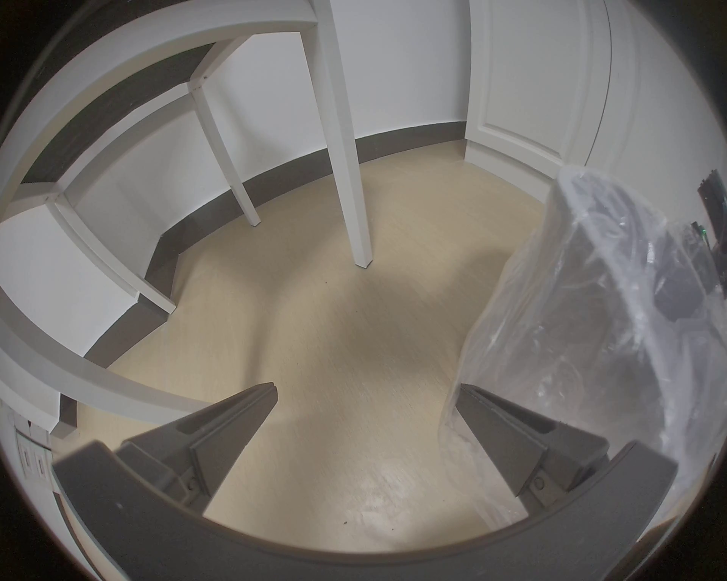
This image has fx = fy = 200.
Let me know whether the surface at <183, 305> is farther from the camera than 0.2 m. Answer yes or no.
Answer:
Yes
In the actual world, the surface at <349, 345> is how far from the surface at <432, 245>?
Answer:
About 0.256 m
How distant is the surface at <250, 220> from the surface at <436, 283>?
Answer:
About 0.508 m
Can you tell how far the surface at <432, 245> is from the camera?
Answer:
About 0.381 m
If you measured from the camera, would the surface at <250, 220> or the surface at <436, 283> be closer?
Answer:
The surface at <436, 283>
Which one is closer up, the surface at <377, 188> or the surface at <349, 345>?
Answer:
The surface at <349, 345>
How much distance separates the camera from the surface at <483, 224>?
Answer:
About 0.403 m
